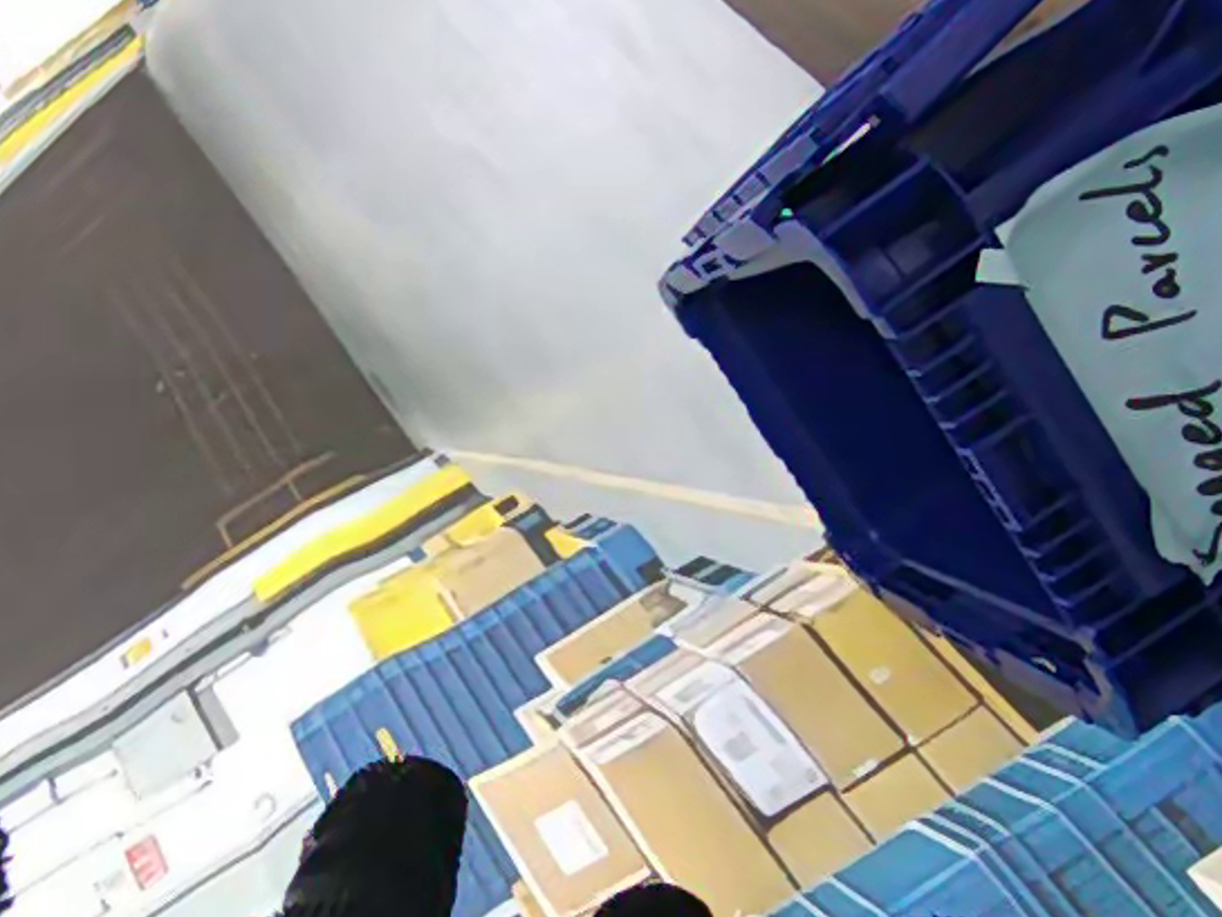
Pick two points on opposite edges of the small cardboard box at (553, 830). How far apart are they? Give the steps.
True size ~ 5.4 cm
Edge pixels: (511, 856), (607, 798)
Size in the image = sqrt((607 - 511)**2 + (856 - 798)**2) = 112 px
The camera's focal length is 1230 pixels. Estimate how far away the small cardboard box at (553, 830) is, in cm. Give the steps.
Depth = focal length * true size / size in the image = 1230 * 5.4 / 112 = 59.3 cm
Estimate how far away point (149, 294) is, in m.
0.89
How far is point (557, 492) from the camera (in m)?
0.71
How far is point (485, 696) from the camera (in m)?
0.65
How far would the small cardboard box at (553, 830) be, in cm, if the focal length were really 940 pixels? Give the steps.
Depth = focal length * true size / size in the image = 940 * 5.4 / 112 = 45.3 cm
